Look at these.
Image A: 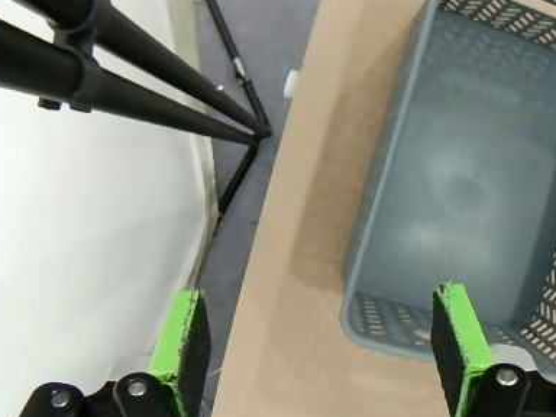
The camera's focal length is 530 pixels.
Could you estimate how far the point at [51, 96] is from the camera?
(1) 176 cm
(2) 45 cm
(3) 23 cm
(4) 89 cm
3
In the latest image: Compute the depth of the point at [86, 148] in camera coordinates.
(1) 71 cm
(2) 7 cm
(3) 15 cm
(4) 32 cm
1
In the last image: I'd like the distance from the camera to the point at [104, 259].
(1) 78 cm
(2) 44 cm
1
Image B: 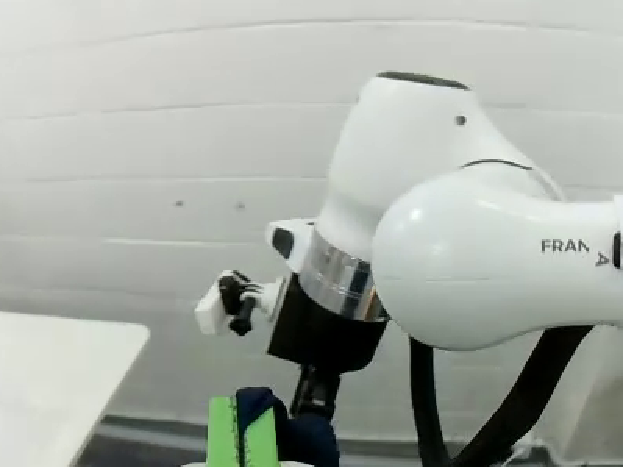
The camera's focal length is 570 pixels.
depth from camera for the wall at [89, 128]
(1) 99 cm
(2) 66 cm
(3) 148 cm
3
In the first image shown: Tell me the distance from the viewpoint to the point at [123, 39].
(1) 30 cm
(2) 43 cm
1
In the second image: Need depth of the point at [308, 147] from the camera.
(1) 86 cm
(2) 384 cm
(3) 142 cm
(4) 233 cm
3
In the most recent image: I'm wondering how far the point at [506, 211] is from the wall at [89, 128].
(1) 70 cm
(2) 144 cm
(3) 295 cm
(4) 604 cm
2
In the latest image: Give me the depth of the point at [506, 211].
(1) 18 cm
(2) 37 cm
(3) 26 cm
3
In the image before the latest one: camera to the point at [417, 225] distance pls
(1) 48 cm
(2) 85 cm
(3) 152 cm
1
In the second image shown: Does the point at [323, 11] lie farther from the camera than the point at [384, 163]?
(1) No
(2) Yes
2
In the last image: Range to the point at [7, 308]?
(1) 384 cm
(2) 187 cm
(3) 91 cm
2
